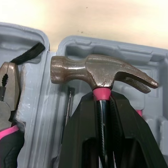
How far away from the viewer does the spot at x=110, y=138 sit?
2.9 inches or so.

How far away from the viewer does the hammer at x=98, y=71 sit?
3.7 inches or so.

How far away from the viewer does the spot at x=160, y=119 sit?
4.6 inches or so.

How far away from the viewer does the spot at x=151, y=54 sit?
4.9 inches or so.

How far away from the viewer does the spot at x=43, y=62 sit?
5.0 inches or so.

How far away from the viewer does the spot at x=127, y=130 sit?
2.3 inches or so.

